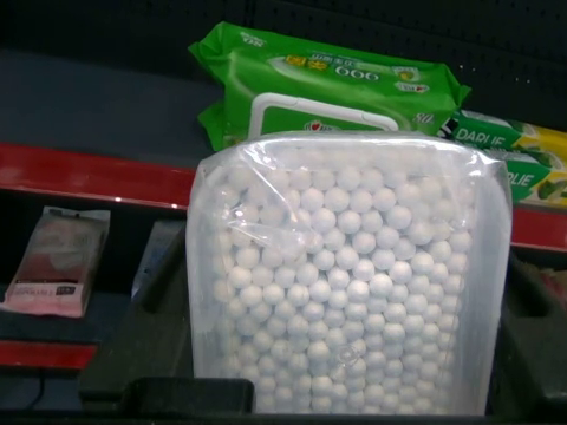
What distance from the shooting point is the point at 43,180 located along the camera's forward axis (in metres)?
0.344

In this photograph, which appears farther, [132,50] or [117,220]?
[117,220]

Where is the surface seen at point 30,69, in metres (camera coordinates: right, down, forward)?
(-0.258, -0.147, 0.403)

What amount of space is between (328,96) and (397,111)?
0.057 m

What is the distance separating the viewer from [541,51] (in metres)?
0.582

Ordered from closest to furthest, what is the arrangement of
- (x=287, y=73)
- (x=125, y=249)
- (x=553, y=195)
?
(x=287, y=73) → (x=553, y=195) → (x=125, y=249)

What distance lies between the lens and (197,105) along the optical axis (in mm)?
416

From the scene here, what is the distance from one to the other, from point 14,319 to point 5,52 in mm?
449

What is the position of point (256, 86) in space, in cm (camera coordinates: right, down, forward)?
(-1.9, -9.4, 28.9)

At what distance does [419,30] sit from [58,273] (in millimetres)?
711

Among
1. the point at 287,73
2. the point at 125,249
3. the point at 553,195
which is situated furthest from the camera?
the point at 125,249

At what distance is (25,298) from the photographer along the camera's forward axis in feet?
2.134

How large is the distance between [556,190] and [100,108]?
1.571 feet

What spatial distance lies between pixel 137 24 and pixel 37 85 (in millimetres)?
170

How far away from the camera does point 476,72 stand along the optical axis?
0.602 m

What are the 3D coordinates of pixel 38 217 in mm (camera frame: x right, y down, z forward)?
(-473, 10, 764)

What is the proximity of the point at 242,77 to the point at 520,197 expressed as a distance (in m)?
0.321

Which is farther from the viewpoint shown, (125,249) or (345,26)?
(125,249)

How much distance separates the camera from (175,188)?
354 millimetres

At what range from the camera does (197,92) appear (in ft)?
1.420

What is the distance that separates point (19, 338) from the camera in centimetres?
64.1

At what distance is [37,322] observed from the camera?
2.159 ft

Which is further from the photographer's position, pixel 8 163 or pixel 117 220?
pixel 117 220
